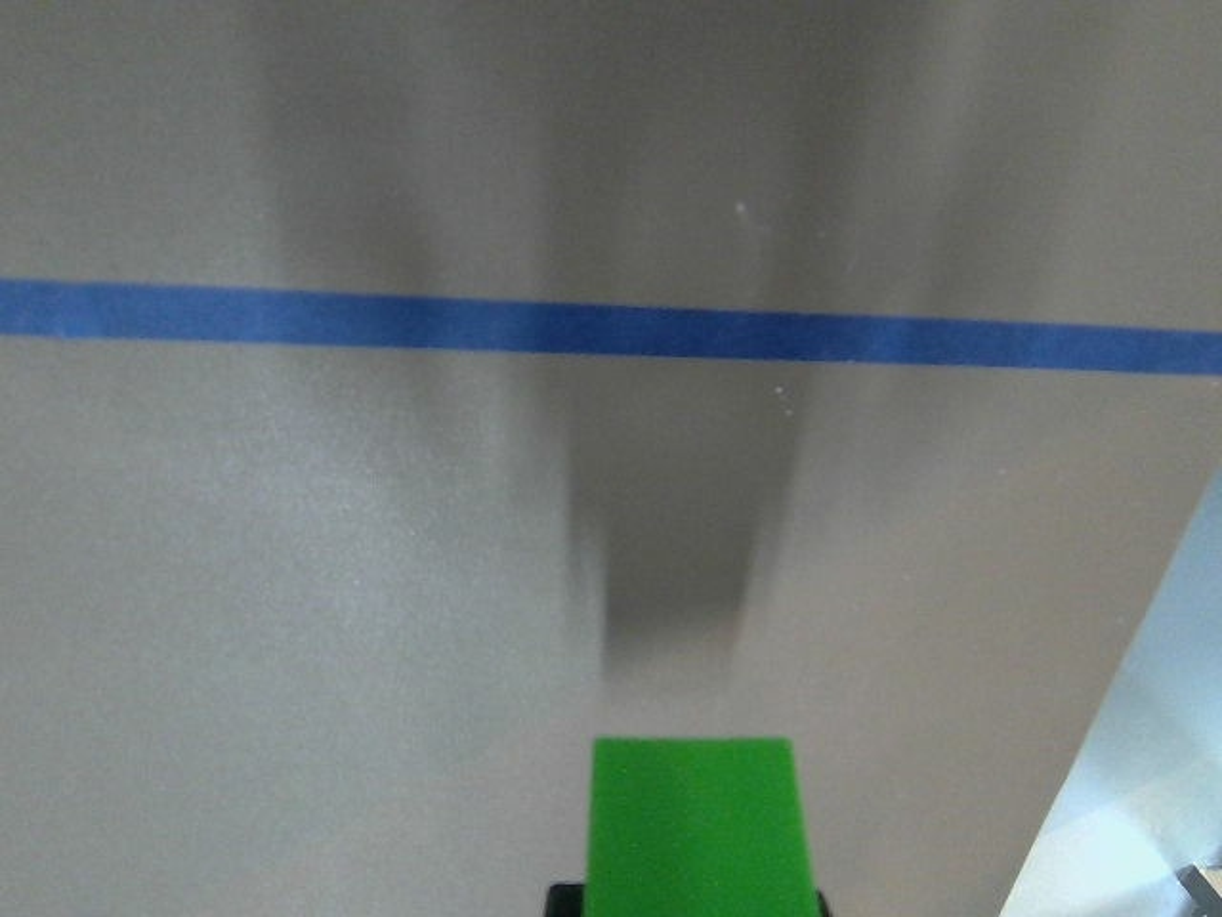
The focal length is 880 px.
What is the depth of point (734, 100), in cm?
15.2
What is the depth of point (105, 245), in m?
0.147
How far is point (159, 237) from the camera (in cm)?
14.8
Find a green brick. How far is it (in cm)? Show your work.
Location: (690, 820)
Edge pixels: (589, 827), (804, 827)
Size in the image = 804 − 589 = 215 px
Actual size ≈ 3.1 cm
Distance = focal length × actual size ÷ size in the image = 880 × 3.1 ÷ 215 = 12.7 cm
